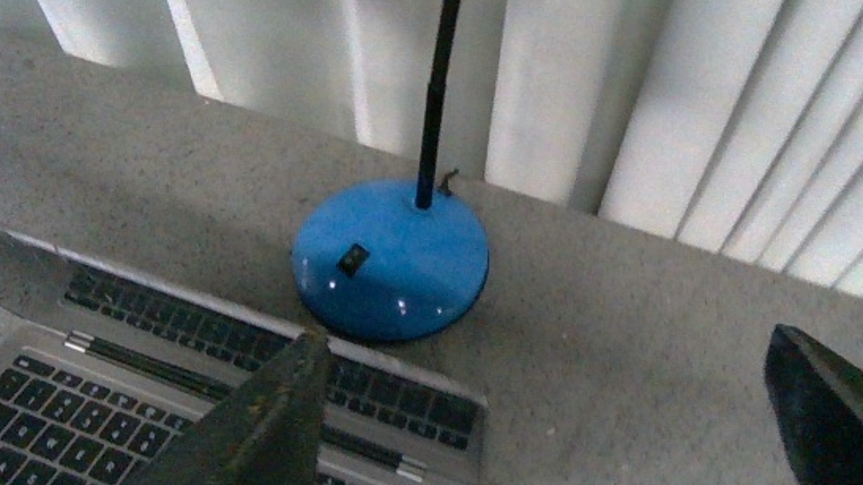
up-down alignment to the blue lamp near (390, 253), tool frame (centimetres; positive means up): -17
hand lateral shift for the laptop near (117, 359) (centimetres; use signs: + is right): -23
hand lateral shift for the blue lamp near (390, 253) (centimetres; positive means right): -8
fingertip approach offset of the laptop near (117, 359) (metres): 0.20
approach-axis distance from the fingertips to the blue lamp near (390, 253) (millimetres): 277
